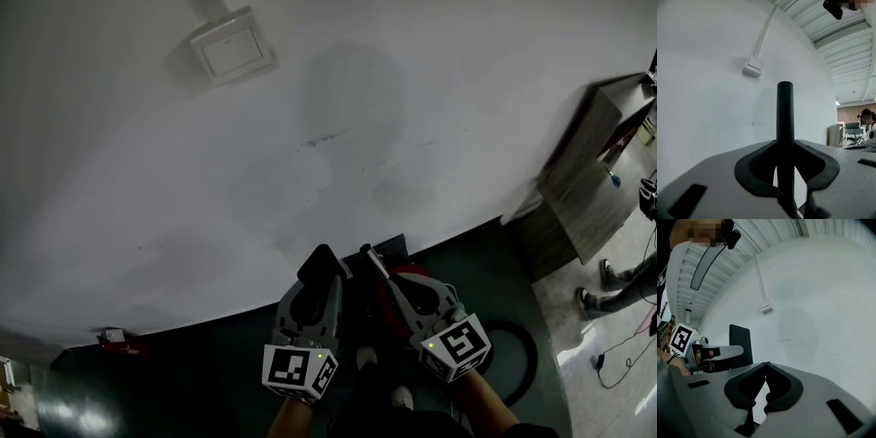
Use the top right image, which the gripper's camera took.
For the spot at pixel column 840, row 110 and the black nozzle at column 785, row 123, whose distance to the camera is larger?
spot at pixel column 840, row 110
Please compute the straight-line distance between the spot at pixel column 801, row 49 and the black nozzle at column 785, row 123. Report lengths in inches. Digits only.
40.0
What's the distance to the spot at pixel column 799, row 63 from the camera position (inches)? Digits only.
23.6
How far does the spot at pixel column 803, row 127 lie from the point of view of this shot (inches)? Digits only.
21.1
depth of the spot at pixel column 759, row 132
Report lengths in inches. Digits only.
14.2
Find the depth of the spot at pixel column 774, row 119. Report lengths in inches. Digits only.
16.1
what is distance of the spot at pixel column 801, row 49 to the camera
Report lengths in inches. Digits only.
26.8
